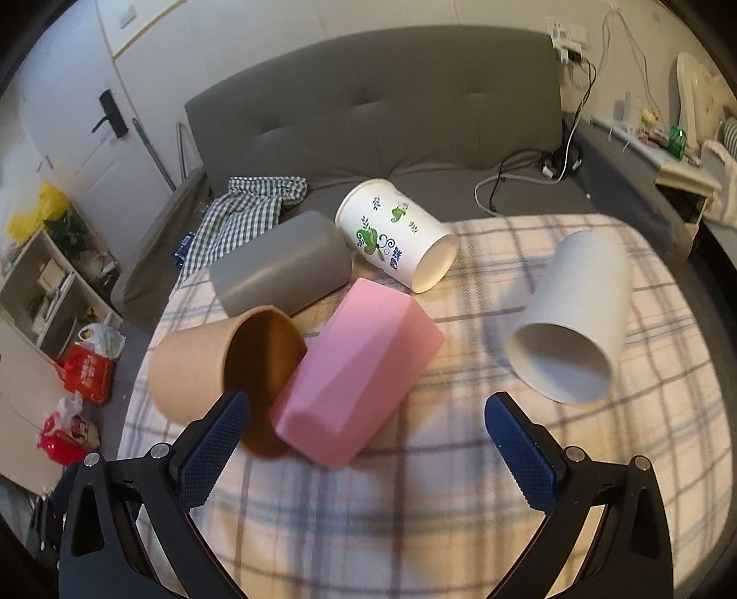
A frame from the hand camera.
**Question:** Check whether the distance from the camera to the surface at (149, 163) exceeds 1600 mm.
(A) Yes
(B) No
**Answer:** B

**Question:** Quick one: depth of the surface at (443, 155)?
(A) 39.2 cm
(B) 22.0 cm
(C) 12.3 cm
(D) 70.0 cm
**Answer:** D

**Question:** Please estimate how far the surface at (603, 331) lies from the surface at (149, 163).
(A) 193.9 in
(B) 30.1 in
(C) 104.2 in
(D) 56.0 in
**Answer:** D

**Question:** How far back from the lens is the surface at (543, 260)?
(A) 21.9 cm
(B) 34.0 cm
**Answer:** A

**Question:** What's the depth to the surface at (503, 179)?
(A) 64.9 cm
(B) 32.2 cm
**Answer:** A

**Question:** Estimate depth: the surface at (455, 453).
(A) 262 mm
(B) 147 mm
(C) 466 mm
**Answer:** B

